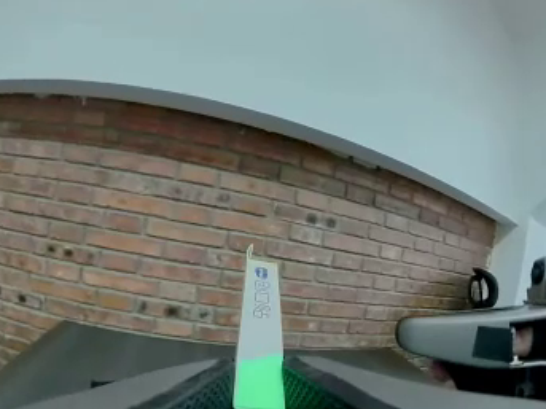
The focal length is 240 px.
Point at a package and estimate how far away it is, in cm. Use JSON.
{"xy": [258, 352], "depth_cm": 11.4}
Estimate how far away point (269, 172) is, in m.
0.72
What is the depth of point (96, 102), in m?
0.59
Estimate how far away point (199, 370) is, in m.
0.10
